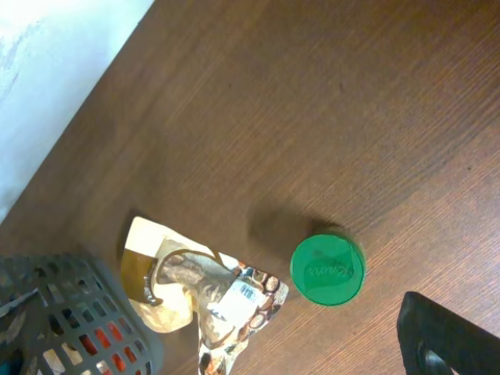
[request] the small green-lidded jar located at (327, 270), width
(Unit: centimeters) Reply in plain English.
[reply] The true width of the small green-lidded jar located at (327, 270) is 6.6 cm.
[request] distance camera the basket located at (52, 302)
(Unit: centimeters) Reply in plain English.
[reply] The distance between the lens and the basket located at (52, 302) is 37.7 cm.
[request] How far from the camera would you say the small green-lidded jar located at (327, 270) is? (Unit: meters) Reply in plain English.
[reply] The depth of the small green-lidded jar located at (327, 270) is 0.306 m.
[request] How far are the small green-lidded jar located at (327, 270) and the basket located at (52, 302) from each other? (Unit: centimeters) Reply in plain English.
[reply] Straight-line distance, the small green-lidded jar located at (327, 270) to the basket located at (52, 302): 30.0 cm.
